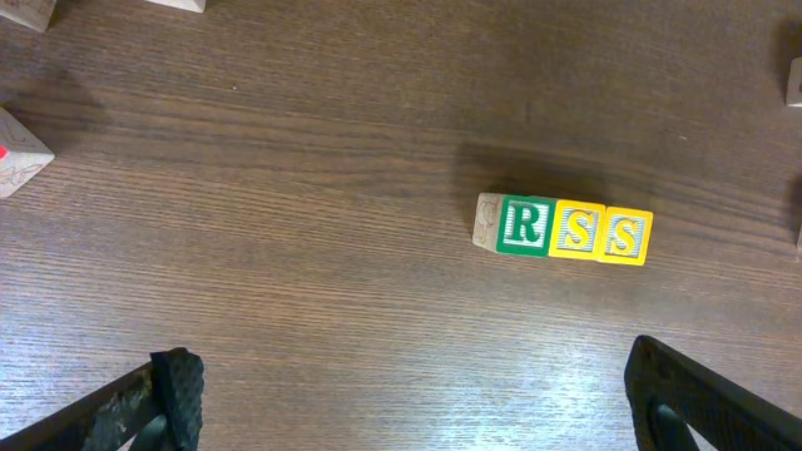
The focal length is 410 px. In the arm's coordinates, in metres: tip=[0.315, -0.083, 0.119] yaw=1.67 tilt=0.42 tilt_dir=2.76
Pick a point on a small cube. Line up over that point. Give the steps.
Small cube: pixel (26, 155)
Going straight down, the gripper lands at: (351, 266)
Offset right in the image ~ -0.137 m
Offset up in the image ~ 0.054 m
Image right, in the arm's axes = (cos(yaw), sin(yaw)) = (cos(1.67), sin(1.67)) = (-0.099, 0.995)
Image up, in the arm's axes = (-sin(yaw), cos(yaw)) = (-0.995, -0.099)
Move = offset right * image right + offset up * image up = -0.137 * (-0.099, 0.995) + 0.054 * (-0.995, -0.099) = (-0.040, -0.142) m
Goal = tip + move = (0.315, -0.083) + (-0.040, -0.142) = (0.275, -0.225) m
Length of the move = sqrt((-0.040)**2 + (-0.142)**2) = 0.148 m
Lined up before moving (within 0.02 m)? 0.148 >= 0.02, so no
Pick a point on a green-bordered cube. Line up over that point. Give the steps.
Green-bordered cube: pixel (514, 223)
Going straight down, the gripper lands at: (351, 266)
Offset right in the image ~ 0.079 m
Offset up in the image ~ 0.025 m
Image right, in the arm's axes = (cos(yaw), sin(yaw)) = (cos(1.67), sin(1.67)) = (-0.099, 0.995)
Image up, in the arm's axes = (-sin(yaw), cos(yaw)) = (-0.995, -0.099)
Move = offset right * image right + offset up * image up = 0.079 * (-0.099, 0.995) + 0.025 * (-0.995, -0.099) = (-0.033, 0.076) m
Goal = tip + move = (0.315, -0.083) + (-0.033, 0.076) = (0.282, -0.007) m
Length of the move = sqrt((-0.033)**2 + 0.076**2) = 0.083 m
Lined up before moving (within 0.02 m)? 0.083 >= 0.02, so no
